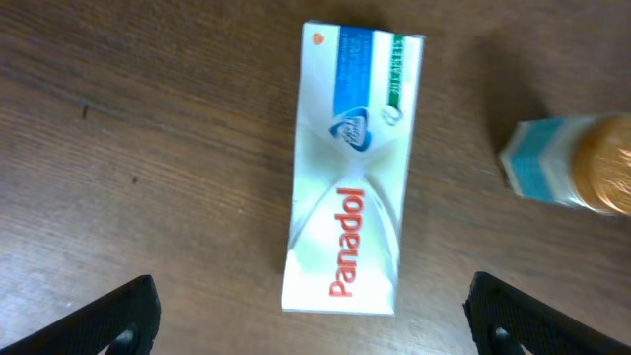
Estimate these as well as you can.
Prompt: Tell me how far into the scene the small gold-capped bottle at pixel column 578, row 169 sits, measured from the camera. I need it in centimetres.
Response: about 12.8 cm

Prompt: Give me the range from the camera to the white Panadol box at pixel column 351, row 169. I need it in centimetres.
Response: about 13.3 cm

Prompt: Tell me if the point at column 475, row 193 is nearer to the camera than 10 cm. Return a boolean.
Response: false

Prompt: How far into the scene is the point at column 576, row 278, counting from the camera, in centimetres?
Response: about 18.2 cm

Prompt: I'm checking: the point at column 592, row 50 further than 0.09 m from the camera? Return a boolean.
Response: true

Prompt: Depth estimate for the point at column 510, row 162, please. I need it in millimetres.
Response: about 162 mm

